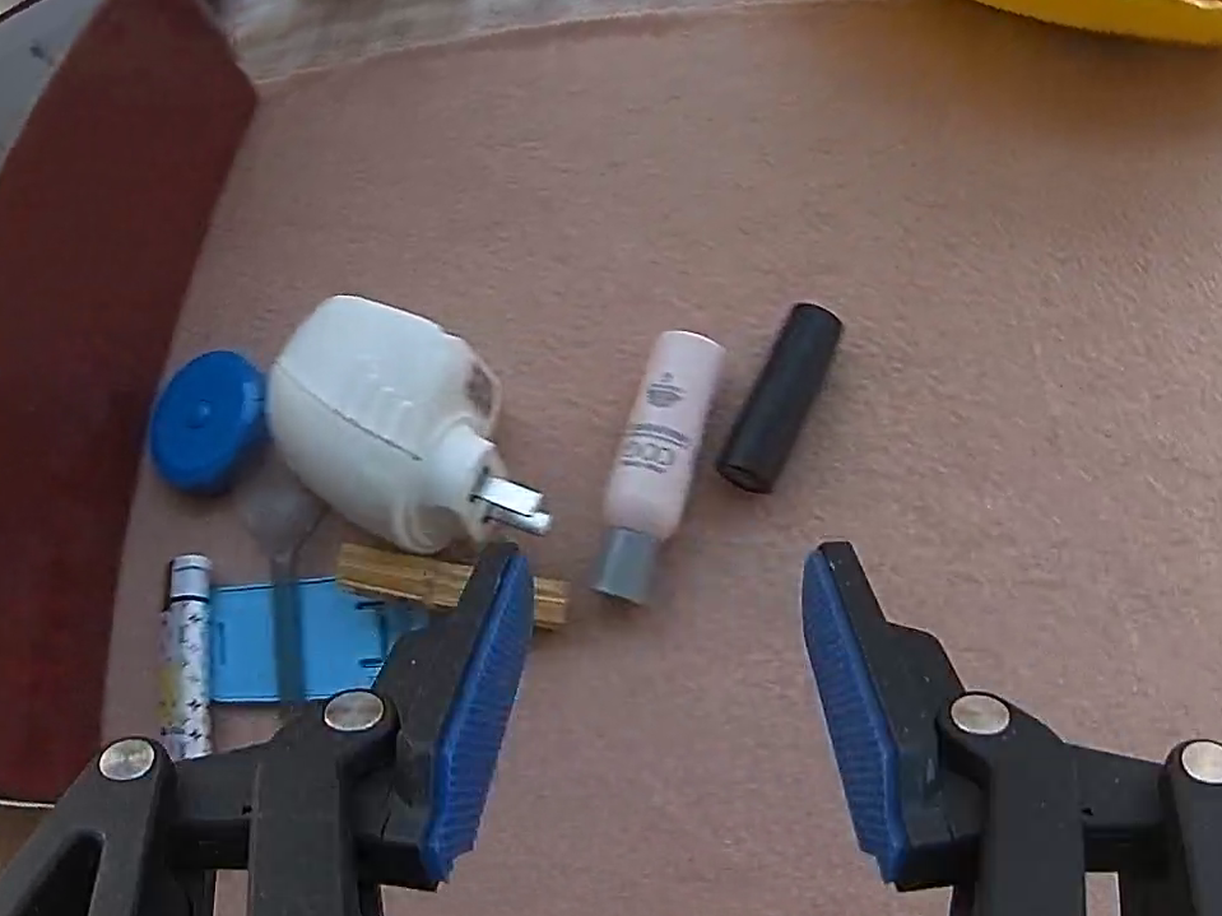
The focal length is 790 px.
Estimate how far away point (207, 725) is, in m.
0.18
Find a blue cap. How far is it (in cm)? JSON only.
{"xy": [212, 403], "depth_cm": 23.0}
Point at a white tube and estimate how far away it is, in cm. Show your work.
Location: (658, 450)
Edges: (617, 597), (692, 332)
Span in pixels = sqrt((692 - 617)^2 + (597 - 332)^2) = 275 px
Real span ≈ 7.2 cm
Depth = focal length * real span / span in pixels = 790 * 7.2 / 275 = 20.7 cm
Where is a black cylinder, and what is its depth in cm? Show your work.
Location: (791, 375)
Edges: (738, 487), (824, 308)
Span in pixels = sqrt((824 - 738)^2 + (487 - 308)^2) = 199 px
Real span ≈ 5.5 cm
Depth = focal length * real span / span in pixels = 790 * 5.5 / 199 = 21.8 cm
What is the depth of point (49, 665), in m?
0.17
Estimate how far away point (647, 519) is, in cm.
19.2
